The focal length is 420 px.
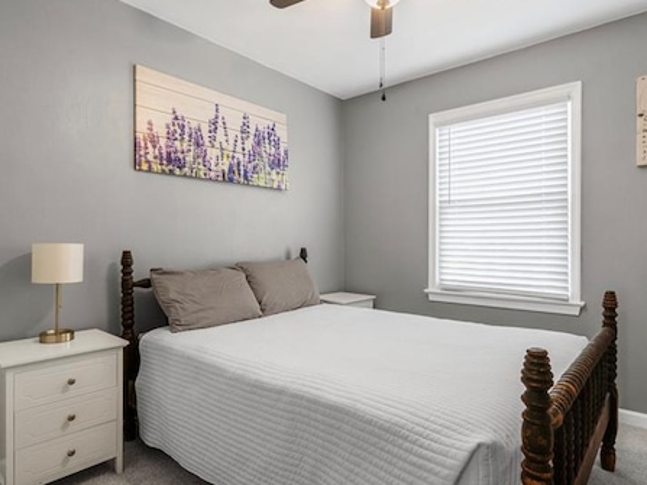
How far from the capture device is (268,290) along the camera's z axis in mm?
3014

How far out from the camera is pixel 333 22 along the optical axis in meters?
2.84

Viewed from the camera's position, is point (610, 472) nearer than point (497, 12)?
Yes

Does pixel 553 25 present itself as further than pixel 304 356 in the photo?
Yes

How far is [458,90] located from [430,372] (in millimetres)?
2702

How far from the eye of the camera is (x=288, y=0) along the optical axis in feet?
6.64

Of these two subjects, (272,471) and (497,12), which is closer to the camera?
(272,471)

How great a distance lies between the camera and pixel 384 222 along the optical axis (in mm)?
4051

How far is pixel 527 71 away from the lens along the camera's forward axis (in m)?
3.19

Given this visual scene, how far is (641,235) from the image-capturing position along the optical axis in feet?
9.00

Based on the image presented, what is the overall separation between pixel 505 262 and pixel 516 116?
1.14 m

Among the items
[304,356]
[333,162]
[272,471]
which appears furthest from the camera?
[333,162]

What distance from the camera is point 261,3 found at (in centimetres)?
262

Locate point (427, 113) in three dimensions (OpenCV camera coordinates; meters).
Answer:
(0.92, -1.14, 3.73)

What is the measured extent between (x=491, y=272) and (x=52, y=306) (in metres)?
3.05

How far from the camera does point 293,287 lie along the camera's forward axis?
10.4 feet

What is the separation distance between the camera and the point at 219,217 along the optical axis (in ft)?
10.5

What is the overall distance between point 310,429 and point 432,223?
256cm

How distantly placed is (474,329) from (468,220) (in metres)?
1.32

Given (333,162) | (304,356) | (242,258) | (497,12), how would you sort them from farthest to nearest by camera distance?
(333,162) > (242,258) > (497,12) > (304,356)

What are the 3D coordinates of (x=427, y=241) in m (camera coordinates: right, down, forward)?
(0.93, -0.01, 3.74)

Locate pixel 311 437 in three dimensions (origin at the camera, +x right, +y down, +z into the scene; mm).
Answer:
(-41, 693, 1494)

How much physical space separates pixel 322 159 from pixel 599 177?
7.56 ft
